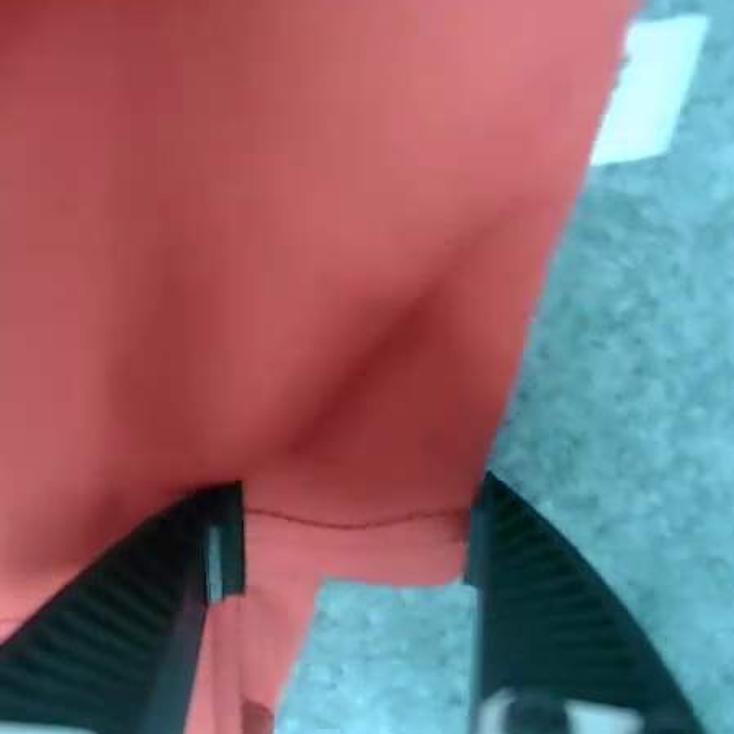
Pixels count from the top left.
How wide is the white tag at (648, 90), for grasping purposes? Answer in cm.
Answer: 1.0 cm
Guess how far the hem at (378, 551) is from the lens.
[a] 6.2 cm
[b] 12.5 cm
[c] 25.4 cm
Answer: [b] 12.5 cm
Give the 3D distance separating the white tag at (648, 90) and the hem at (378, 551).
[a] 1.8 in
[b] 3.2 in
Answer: [b] 3.2 in
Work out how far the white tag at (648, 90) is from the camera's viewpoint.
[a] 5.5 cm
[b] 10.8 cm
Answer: [b] 10.8 cm
